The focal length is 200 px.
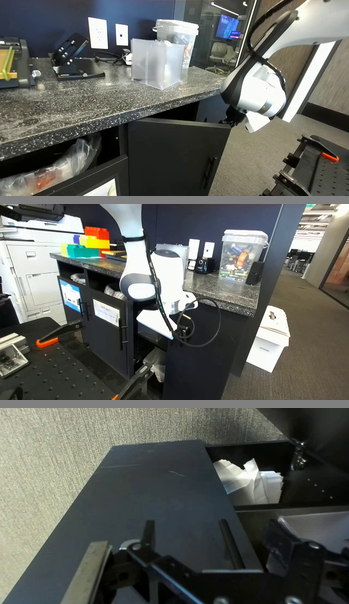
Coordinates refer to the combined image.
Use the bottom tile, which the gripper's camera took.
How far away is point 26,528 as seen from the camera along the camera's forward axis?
105.6 cm

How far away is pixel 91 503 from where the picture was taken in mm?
416

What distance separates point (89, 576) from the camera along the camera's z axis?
0.09 metres

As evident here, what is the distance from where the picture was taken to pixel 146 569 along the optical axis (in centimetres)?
9.7

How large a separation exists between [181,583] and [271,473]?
29.36 inches

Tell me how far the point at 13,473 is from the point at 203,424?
853 mm

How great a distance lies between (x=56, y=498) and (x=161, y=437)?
58.4 cm

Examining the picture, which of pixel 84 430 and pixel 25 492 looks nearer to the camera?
pixel 84 430

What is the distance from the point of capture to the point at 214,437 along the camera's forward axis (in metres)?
0.82

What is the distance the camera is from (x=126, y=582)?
0.11 metres

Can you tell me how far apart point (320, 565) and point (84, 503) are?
0.41 m

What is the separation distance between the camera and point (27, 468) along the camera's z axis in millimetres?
874

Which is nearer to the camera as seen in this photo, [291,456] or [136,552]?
[136,552]

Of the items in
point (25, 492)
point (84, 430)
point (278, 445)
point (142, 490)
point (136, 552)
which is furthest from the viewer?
point (25, 492)

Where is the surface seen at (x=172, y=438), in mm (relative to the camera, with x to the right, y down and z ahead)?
(-9, -281, 823)

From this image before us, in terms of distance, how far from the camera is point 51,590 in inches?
9.65

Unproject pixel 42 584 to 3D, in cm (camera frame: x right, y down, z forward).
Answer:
(-16.7, 9.9, 25.3)
